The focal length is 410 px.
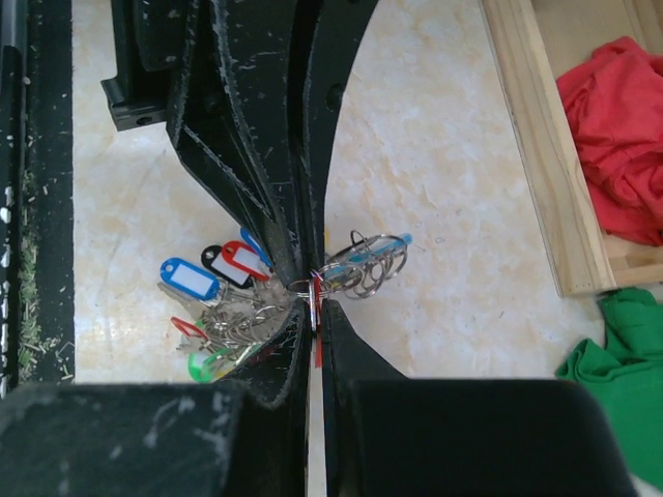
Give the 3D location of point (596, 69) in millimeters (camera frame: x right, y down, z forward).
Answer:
(273, -188, 413)

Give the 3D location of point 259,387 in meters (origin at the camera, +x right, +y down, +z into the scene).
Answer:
(-0.013, 0.024, 0.072)

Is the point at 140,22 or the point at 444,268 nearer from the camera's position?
the point at 140,22

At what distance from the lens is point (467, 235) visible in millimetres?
392

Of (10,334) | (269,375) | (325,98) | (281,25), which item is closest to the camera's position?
(269,375)

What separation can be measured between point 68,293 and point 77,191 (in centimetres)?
8.1

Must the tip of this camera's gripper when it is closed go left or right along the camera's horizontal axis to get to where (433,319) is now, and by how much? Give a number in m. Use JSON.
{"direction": "right", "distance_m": 0.095}

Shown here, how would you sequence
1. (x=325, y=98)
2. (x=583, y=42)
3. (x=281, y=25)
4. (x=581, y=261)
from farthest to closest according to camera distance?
(x=583, y=42), (x=581, y=261), (x=325, y=98), (x=281, y=25)

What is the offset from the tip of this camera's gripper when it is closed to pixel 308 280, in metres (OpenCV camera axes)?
(-0.005, -0.009, 0.012)

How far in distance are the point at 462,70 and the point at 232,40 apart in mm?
410

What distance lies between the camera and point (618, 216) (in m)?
0.408

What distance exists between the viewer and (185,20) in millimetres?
106

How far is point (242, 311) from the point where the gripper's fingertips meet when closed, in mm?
189

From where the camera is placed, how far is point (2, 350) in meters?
0.278

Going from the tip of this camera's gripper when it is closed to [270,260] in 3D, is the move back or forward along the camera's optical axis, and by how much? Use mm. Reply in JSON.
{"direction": "forward", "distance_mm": 21}

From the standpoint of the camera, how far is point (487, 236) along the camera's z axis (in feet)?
1.304

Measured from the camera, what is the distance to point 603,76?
393mm

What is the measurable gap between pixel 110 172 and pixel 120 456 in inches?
13.72

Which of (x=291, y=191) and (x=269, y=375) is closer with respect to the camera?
(x=269, y=375)

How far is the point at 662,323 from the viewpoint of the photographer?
15.35 inches

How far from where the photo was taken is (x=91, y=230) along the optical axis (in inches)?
12.35

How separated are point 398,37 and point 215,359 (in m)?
0.370

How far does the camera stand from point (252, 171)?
14.8cm

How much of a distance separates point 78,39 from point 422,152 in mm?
325

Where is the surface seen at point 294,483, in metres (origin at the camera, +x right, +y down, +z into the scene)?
(-0.006, 0.037, 0.065)

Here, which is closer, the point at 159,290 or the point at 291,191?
the point at 291,191

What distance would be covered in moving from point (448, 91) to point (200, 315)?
33.4cm
